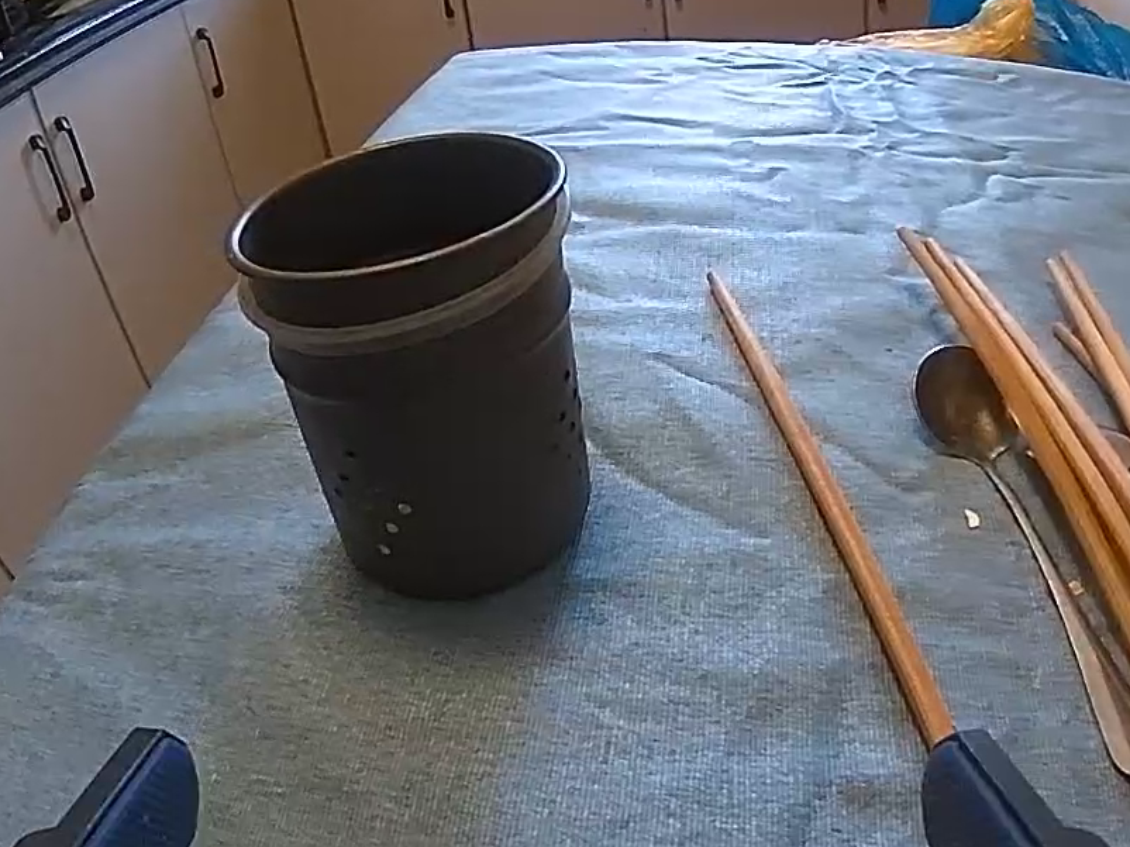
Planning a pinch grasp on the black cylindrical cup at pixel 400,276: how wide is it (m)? 0.070 m wide.
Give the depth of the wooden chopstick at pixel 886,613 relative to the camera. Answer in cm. The depth is 20.6 cm.
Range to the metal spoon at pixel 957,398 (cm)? Maybe 25.5 cm.
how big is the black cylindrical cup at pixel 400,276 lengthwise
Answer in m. around 0.124 m
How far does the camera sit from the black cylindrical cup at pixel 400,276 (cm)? It's 16.6 cm away.
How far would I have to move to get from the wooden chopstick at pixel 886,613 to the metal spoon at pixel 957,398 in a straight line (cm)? They're about 8.9 cm apart.
